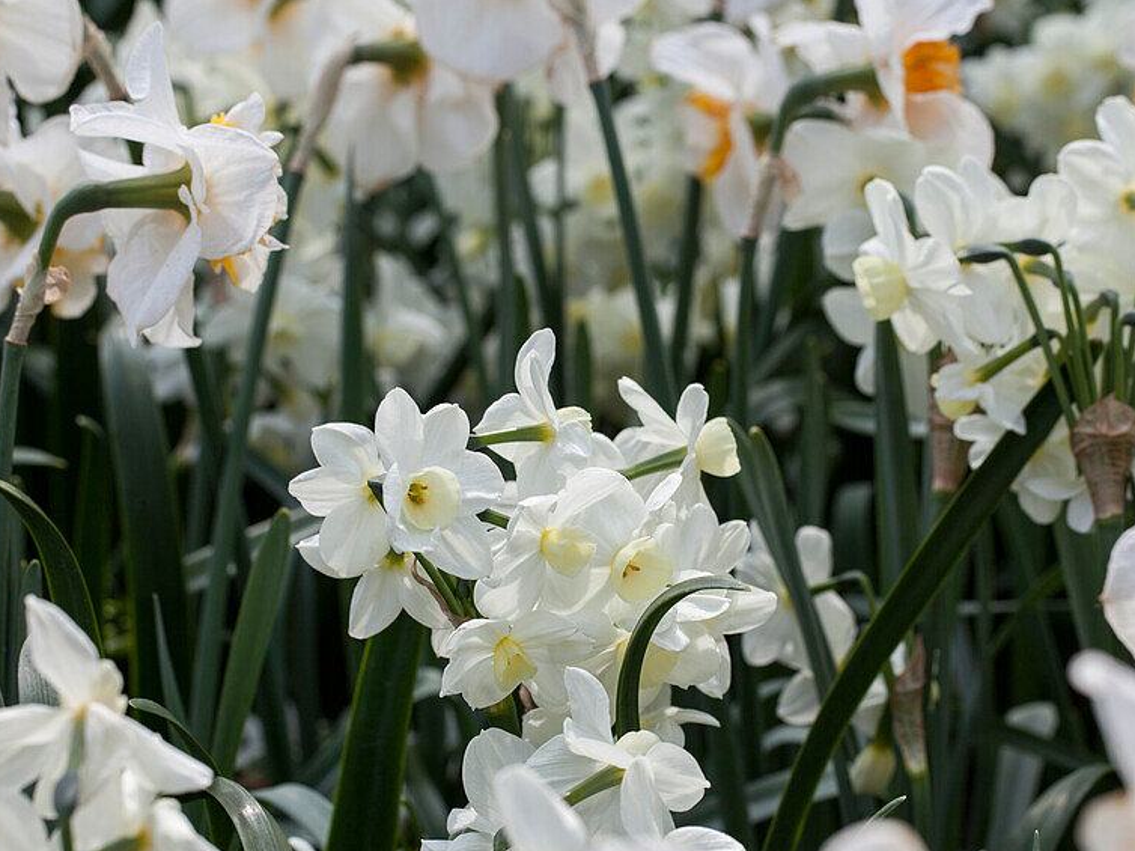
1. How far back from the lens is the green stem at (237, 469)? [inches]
Approximately 26.4 in.
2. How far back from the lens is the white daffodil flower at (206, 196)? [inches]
Approximately 20.3 in.
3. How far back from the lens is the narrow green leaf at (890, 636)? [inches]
Approximately 21.4 in.
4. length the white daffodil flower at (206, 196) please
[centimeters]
Approximately 7.3 cm.
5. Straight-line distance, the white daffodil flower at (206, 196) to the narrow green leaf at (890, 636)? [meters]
Approximately 0.191 m.
